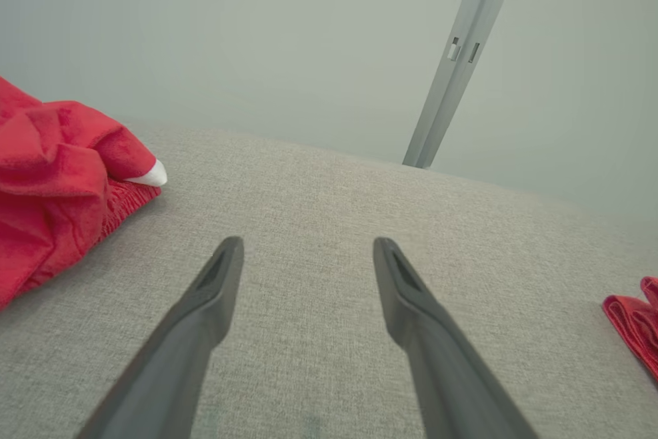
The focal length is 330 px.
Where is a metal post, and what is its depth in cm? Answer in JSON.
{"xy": [444, 87], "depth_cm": 64.4}
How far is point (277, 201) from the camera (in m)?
0.290
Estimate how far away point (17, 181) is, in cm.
14.1
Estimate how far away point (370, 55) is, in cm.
62.0
